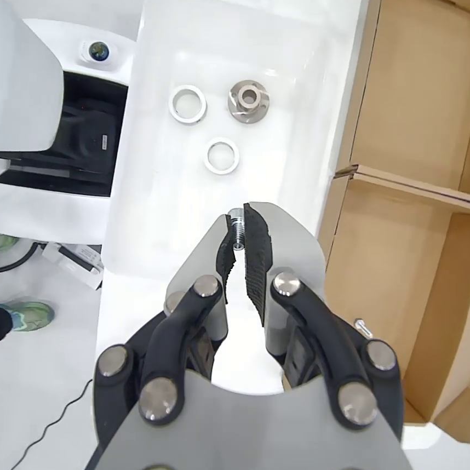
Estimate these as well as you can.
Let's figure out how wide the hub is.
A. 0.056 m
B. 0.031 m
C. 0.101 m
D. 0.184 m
A. 0.056 m
